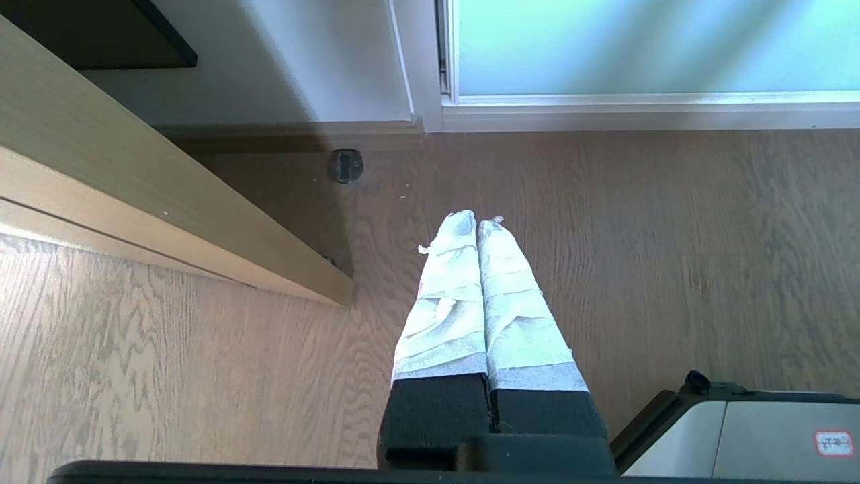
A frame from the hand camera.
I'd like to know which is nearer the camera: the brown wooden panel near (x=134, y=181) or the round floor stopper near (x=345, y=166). the brown wooden panel
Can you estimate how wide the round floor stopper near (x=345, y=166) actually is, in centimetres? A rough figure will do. 6 cm
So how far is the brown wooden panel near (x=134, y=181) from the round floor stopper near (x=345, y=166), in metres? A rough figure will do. 0.54 m
